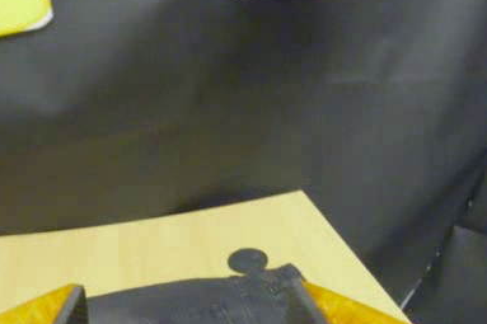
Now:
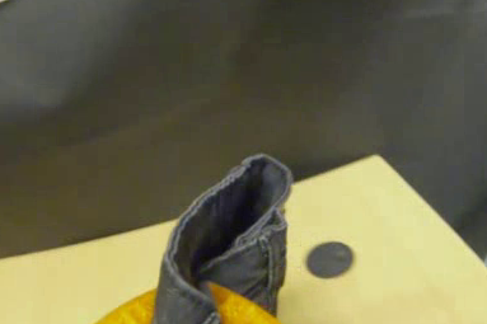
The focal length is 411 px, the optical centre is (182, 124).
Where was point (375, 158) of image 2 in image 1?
[299, 192]
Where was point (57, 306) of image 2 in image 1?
[21, 276]
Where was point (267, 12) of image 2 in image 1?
[221, 65]
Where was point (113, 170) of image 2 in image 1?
[86, 172]
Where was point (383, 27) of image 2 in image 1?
[313, 86]
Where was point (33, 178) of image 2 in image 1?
[23, 169]
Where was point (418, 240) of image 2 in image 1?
[320, 253]
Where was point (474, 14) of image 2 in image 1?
[396, 81]
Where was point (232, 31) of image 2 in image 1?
[192, 76]
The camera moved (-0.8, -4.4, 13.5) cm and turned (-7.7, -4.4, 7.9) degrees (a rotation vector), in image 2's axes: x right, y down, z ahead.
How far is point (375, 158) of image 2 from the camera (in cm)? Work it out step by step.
Match in image 1: (299, 192)
Lens distortion: too large to triangulate
Estimated depth ≈ 51.7 cm
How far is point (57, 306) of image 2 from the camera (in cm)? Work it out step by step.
Match in image 1: (21, 276)
Lens distortion: too large to triangulate
Estimated depth ≈ 42.5 cm
